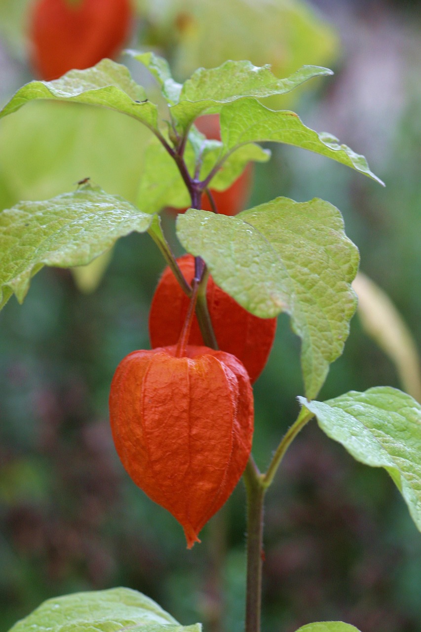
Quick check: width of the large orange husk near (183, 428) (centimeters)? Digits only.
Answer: 3.8
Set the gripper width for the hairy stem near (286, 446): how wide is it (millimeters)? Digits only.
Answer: 3
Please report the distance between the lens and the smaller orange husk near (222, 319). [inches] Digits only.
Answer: 12.3
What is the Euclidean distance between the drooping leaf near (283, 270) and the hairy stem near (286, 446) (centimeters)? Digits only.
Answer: 7.1
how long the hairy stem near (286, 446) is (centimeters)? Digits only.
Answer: 2.6
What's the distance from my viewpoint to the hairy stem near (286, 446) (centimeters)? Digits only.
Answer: 31.5
